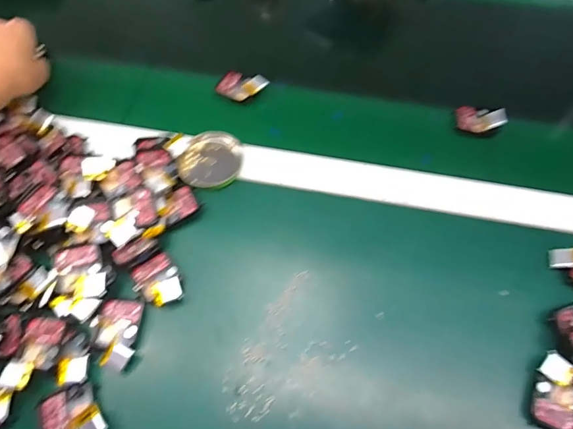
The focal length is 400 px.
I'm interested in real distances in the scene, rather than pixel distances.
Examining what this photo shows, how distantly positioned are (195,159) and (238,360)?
0.205 metres

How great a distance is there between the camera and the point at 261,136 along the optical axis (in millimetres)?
471

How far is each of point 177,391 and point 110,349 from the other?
0.065 metres

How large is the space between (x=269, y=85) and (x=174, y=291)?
0.851 ft

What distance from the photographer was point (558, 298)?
35.5 cm

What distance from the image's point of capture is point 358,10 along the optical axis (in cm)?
102.2

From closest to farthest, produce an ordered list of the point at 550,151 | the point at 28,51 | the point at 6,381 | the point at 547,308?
the point at 6,381 → the point at 547,308 → the point at 28,51 → the point at 550,151

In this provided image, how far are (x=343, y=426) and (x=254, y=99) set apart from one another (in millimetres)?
349

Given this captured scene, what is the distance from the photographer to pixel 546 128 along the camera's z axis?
0.793 metres

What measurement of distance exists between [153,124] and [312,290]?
0.875 ft

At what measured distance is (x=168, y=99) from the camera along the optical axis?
1.544ft

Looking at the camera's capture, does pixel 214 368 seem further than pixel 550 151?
No

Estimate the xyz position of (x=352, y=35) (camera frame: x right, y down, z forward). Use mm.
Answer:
(176, -478, 1068)

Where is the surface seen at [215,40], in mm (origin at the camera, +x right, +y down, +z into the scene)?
(-164, -399, 923)

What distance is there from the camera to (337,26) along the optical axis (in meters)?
1.040

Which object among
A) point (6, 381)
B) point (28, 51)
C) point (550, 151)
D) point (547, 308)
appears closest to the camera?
point (6, 381)

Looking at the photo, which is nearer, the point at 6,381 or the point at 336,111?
the point at 6,381

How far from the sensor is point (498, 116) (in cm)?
43.6

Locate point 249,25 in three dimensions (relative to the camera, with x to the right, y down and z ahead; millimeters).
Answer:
(-87, -442, 938)

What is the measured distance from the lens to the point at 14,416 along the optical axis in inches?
12.52

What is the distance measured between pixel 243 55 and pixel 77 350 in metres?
0.833

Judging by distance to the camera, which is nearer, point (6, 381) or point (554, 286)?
point (6, 381)

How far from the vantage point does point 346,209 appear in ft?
1.329
